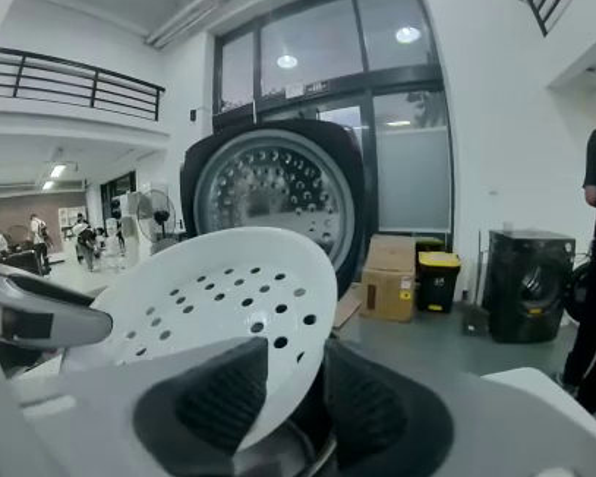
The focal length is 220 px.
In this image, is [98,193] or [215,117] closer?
[215,117]

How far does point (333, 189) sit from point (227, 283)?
0.16m

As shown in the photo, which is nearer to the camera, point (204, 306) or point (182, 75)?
point (204, 306)

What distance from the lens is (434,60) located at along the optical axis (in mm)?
1962

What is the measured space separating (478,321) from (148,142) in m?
5.11

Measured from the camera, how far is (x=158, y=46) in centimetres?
303.8

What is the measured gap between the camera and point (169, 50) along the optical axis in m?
3.20

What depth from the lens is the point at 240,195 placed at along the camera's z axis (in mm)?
295

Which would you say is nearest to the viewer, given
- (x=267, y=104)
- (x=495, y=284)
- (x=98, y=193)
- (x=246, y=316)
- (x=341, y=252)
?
(x=246, y=316)

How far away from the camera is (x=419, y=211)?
2425mm

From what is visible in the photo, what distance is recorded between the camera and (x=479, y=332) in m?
1.49

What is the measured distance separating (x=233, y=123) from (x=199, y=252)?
3626 mm

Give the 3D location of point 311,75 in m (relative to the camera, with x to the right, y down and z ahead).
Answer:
(0.185, -2.244, 2.608)

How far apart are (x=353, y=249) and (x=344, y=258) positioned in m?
0.02

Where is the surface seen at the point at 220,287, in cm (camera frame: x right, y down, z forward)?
(-8.3, 5.3, 22.6)

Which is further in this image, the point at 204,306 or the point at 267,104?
the point at 267,104

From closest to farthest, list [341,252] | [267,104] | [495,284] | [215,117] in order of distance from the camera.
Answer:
[341,252], [495,284], [267,104], [215,117]

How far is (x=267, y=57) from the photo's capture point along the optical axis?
2827 mm

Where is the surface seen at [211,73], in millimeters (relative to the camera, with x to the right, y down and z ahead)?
(-1509, -2871, 3152)

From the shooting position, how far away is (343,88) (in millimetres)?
2432

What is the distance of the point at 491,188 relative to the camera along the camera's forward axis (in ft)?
5.92

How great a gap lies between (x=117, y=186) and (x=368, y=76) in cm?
637.3

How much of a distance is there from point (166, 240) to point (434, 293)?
9.772 feet
